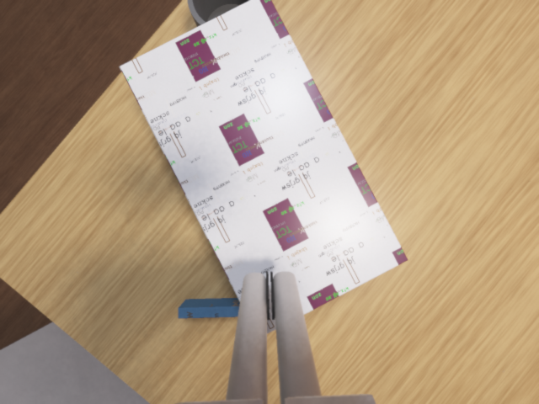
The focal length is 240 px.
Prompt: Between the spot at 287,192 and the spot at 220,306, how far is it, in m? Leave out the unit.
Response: 0.120

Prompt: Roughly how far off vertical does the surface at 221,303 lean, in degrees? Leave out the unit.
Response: 1

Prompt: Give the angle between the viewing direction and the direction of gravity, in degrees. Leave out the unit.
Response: 1

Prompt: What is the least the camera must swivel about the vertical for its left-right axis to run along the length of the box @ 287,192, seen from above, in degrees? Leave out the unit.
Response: 63

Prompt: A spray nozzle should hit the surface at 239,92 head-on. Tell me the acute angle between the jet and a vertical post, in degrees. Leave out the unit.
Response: 0

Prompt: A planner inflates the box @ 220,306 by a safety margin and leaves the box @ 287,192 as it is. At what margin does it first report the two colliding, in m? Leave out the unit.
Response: 0.014

